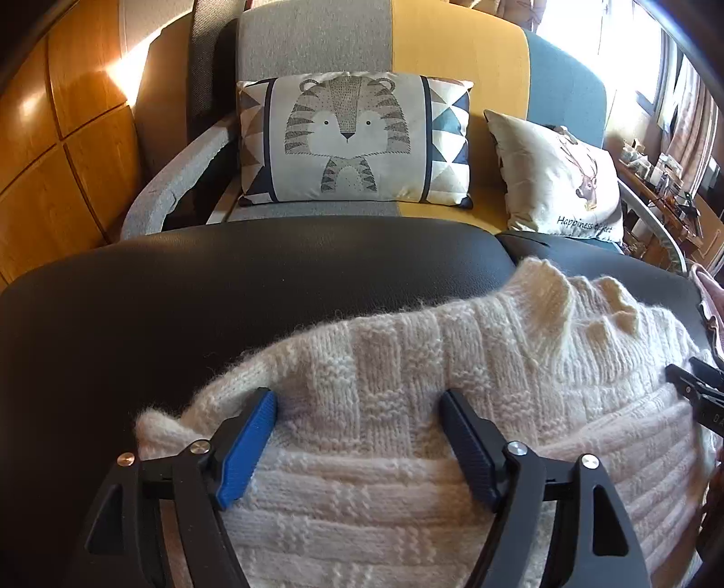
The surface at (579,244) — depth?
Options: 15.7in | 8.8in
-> 8.8in
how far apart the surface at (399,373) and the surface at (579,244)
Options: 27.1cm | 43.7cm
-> 27.1cm
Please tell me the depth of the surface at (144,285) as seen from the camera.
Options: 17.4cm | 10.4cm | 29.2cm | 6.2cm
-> 17.4cm
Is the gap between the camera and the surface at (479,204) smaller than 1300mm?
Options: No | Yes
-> Yes
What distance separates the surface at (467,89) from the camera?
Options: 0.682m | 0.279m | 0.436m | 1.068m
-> 0.436m
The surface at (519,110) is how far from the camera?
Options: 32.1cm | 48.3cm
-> 48.3cm
